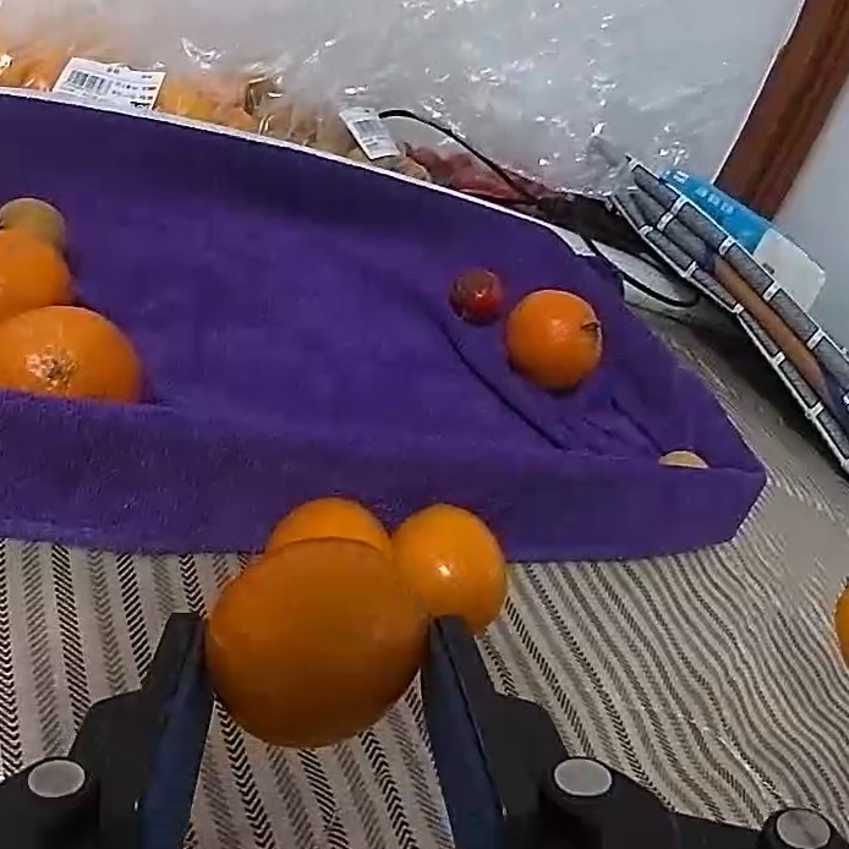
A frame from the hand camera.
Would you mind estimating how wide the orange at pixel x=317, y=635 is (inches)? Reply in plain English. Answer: Just about 1.2 inches.
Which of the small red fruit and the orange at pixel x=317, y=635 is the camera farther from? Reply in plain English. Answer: That would be the small red fruit.
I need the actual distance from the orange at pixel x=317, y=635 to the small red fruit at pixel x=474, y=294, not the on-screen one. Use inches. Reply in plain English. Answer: Somewhere around 10.2 inches.
